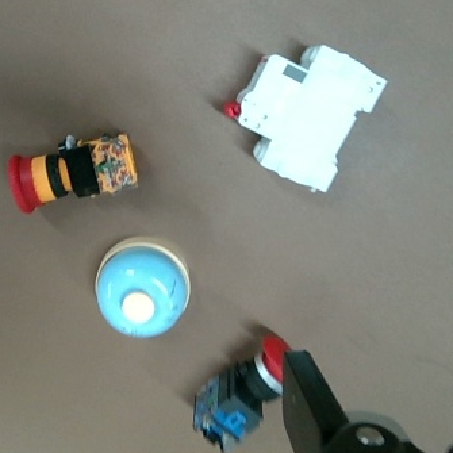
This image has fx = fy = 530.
Query: In this image, is the blue bell located at (144,287) narrower than 1.6 in? Reply YES or NO.
Result: NO
Query: Could you estimate how far the blue bell located at (144,287) is from the camera?
Result: 12.7 in
